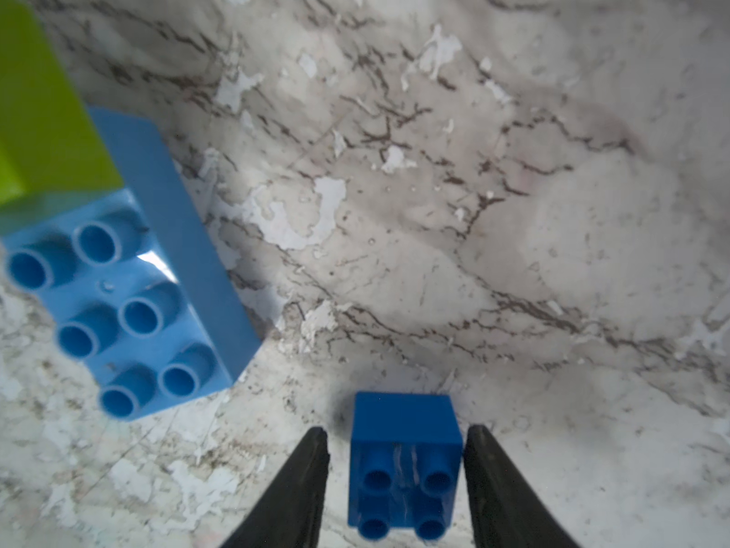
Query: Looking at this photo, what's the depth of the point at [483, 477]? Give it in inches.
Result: Maybe 3.0 inches.
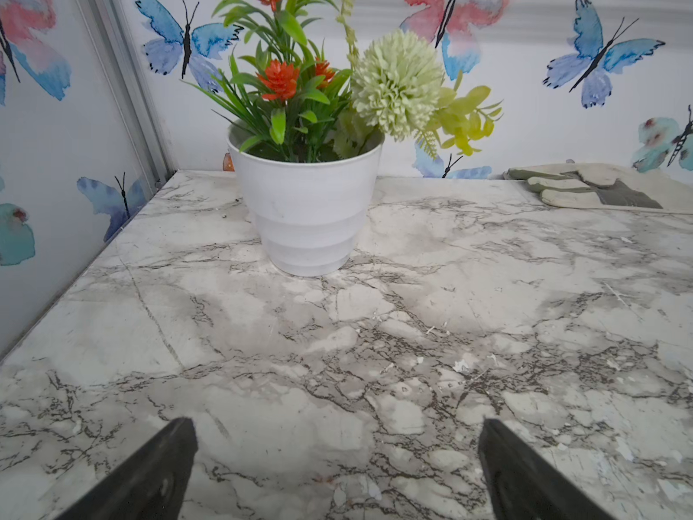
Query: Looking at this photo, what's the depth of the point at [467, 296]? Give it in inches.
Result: Maybe 11.0 inches.
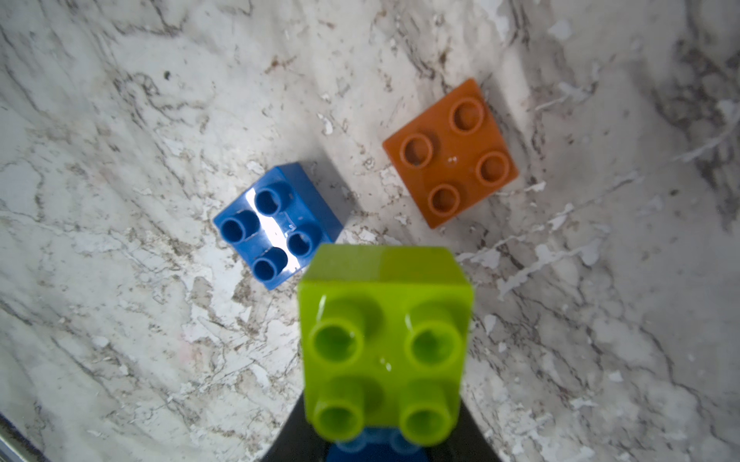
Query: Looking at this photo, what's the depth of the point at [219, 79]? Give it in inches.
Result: Maybe 3.8 inches.
